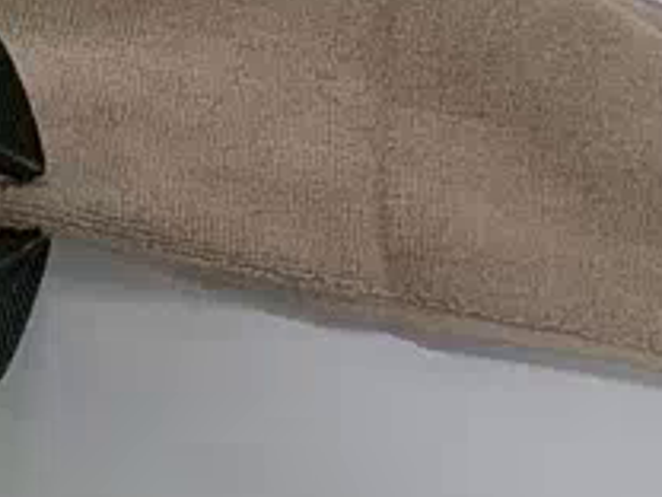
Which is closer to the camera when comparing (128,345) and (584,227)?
(128,345)

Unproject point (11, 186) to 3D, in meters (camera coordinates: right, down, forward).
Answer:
(-0.090, -0.017, 0.186)

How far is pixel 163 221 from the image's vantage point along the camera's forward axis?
8.05 inches

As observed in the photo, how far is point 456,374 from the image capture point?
23.3 cm

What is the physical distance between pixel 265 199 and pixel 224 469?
8.2 cm

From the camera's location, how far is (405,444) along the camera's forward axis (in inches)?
8.53

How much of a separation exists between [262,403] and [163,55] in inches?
4.53

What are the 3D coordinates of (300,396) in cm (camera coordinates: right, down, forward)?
(-0.9, 4.4, 20.9)

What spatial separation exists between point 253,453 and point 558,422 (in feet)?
0.346

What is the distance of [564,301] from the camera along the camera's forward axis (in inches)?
9.86

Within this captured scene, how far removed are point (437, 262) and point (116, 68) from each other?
122mm

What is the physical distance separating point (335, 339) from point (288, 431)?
0.107 feet

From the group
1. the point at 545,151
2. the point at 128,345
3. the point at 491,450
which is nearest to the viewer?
the point at 128,345

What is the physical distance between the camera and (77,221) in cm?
19.5

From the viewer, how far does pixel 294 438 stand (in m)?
0.205

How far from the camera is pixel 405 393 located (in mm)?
222

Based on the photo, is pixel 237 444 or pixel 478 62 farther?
pixel 478 62

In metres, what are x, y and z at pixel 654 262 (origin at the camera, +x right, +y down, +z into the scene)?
(0.121, 0.005, 0.269)

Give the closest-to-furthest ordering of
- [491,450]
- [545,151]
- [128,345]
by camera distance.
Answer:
[128,345] < [491,450] < [545,151]

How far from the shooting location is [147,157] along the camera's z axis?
0.207 metres

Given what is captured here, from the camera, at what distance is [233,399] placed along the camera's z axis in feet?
0.662

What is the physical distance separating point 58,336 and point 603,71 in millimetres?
212

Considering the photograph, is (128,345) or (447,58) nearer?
(128,345)
